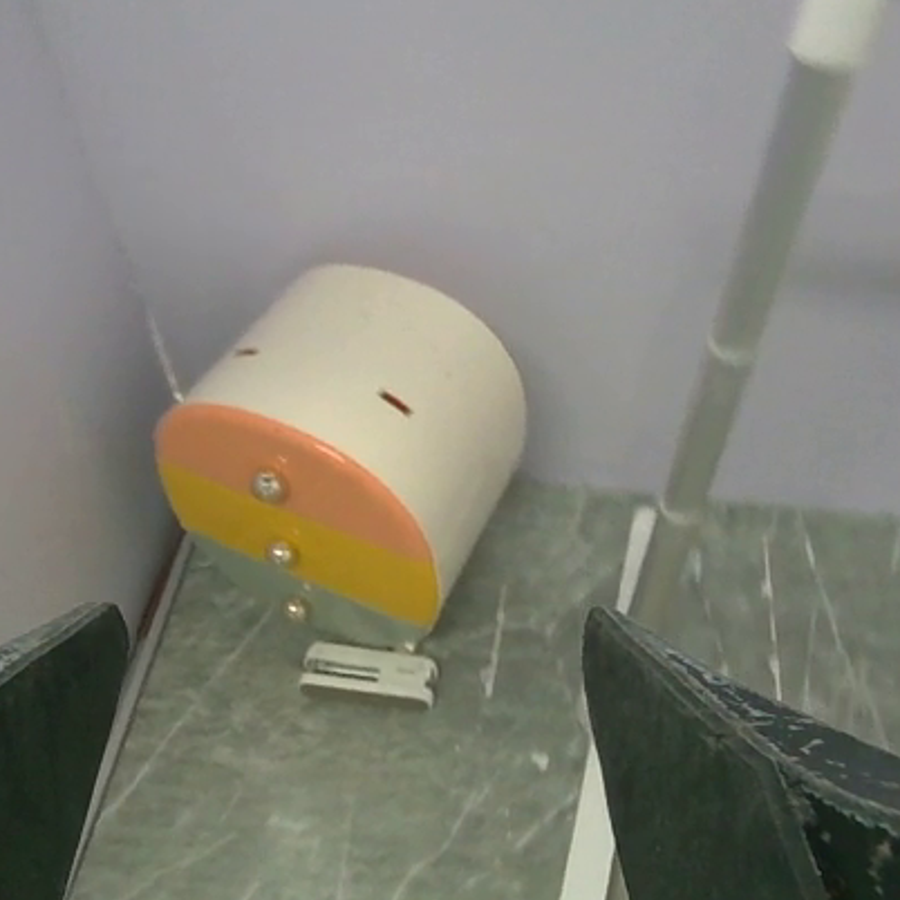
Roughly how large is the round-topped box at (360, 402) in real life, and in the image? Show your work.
Real size ≈ 27.7 cm
Endpoints: (260, 595), (422, 285)
Size in pixels = √((422 - 260)² + (595 - 285)²) = 350 px
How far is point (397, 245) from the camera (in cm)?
65.3
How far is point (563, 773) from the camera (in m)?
0.654
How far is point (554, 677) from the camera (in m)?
0.701
